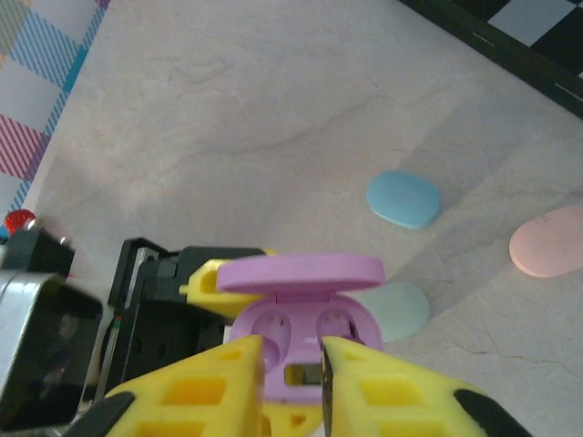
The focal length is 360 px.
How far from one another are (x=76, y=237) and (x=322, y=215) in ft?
1.173

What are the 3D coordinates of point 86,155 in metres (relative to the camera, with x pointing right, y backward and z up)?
(-0.300, -0.530, 0.096)

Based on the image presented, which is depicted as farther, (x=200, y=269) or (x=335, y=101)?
(x=335, y=101)

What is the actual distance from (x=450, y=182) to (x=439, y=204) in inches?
1.39

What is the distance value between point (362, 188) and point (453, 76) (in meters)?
0.130

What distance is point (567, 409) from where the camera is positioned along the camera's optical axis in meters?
0.232

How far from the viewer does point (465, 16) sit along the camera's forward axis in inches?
11.57

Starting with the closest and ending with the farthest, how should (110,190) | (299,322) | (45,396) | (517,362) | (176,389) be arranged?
(176,389)
(45,396)
(299,322)
(517,362)
(110,190)

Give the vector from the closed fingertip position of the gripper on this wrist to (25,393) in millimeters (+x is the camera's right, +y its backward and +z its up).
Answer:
(-71, -1, -11)

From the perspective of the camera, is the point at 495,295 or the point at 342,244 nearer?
the point at 495,295

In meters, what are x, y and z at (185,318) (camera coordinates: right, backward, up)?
(-0.051, -0.180, -0.050)

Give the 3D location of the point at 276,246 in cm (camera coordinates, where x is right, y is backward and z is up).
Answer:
(-1.1, -35.5, -2.6)

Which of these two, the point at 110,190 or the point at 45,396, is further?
the point at 110,190

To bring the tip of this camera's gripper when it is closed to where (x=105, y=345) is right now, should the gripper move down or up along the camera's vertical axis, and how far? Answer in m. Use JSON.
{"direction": "down", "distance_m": 0.019}

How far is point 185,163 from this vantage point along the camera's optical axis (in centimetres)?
43.6

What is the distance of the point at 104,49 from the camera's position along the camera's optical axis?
0.584 m

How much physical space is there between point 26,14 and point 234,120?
0.440m

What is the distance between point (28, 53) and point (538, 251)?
74.8cm

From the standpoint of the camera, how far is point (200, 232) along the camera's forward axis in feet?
1.308

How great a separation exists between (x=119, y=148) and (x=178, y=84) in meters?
0.123

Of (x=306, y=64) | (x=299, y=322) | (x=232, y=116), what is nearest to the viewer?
(x=299, y=322)

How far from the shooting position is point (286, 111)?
1.284 feet

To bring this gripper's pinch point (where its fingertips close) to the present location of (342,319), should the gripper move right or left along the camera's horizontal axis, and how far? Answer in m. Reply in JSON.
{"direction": "right", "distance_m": 0.020}

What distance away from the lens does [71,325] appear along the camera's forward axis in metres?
0.112

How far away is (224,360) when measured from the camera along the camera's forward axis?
76mm

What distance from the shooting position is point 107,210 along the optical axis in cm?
47.6

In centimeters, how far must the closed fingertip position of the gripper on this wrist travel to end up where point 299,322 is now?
4.5
